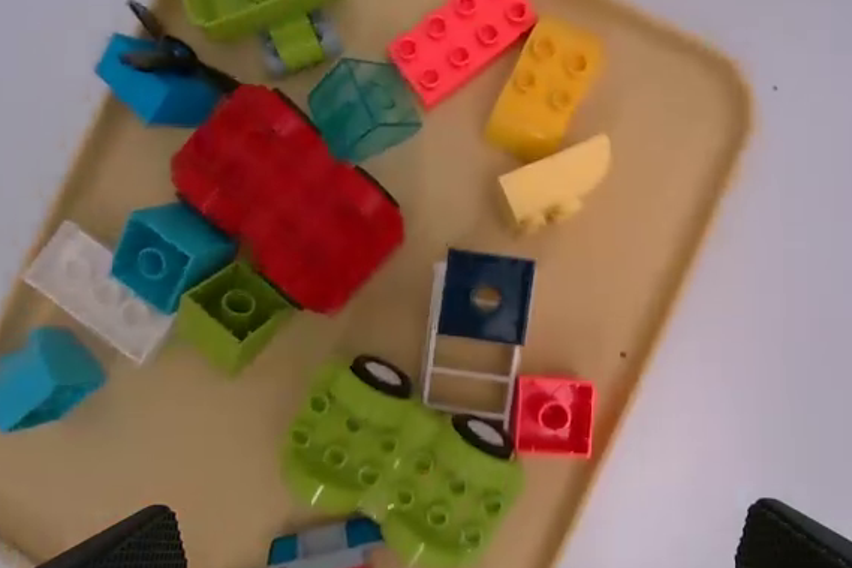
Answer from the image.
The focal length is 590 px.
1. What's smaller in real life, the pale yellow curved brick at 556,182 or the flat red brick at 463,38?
The pale yellow curved brick
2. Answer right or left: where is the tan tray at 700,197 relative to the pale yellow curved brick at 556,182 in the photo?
Right
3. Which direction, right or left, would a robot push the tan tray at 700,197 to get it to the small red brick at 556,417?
Left
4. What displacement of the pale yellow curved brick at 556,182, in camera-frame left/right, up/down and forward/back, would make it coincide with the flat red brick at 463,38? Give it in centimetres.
3.8 cm left / 6.7 cm up / 1.7 cm forward
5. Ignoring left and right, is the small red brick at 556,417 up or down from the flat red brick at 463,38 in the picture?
Down
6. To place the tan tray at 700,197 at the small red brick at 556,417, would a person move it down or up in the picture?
Down
